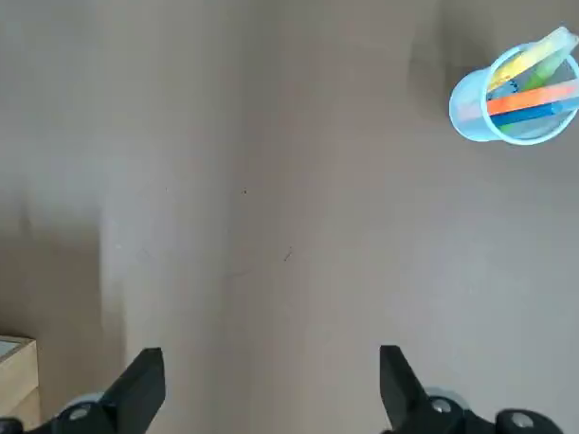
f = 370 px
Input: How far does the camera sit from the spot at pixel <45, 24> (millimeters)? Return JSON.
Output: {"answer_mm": 450}
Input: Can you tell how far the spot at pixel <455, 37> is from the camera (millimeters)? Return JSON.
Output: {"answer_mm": 416}
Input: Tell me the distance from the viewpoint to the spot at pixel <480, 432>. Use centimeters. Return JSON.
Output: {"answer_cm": 9.1}
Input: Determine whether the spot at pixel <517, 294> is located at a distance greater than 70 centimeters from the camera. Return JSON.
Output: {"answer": false}
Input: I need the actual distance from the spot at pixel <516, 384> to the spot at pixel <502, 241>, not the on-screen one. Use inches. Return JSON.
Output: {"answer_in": 8.1}
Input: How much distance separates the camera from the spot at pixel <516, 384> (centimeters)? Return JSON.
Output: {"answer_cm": 49.1}
